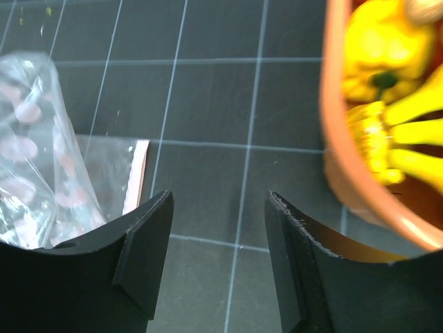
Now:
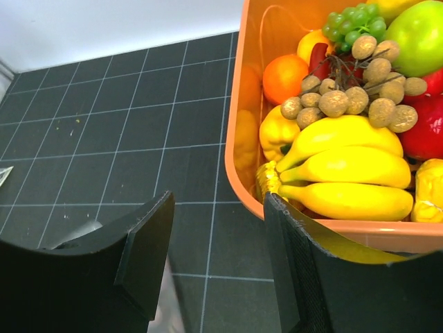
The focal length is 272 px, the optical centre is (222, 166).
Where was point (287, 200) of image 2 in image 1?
[400, 175]
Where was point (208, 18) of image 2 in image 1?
out of view
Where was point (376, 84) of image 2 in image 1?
out of view
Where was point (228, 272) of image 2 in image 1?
[266, 244]
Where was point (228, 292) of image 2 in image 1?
[265, 268]
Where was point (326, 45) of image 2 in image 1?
out of view
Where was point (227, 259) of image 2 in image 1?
[264, 226]
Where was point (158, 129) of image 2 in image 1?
[167, 30]
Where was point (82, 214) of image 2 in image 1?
hidden
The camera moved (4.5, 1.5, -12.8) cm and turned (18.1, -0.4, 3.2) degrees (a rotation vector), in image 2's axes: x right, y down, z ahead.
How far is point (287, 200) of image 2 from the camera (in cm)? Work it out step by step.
Match in image 1: (400, 175)
Lens distortion: small
Corrected for the turn = (400, 175) rotated by (-18.1, 0.4, -3.2) degrees = (416, 254)
Parallax in x = 416 − 287 = 129 px
Pixels from centre = 416 − 222 = 194 px
Depth = (focal length × move right − pixels from centre × move ahead) ÷ parallax = (272 × 4.5 − 194 × (-12.8)) ÷ 129 = (1224 − (-2483.2)) ÷ 129 = 3707.2 ÷ 129 = 28.7 cm
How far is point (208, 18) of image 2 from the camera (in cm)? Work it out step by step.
Match in image 1: out of view, so can't triangulate
Estimated depth ≈ 60.6 cm
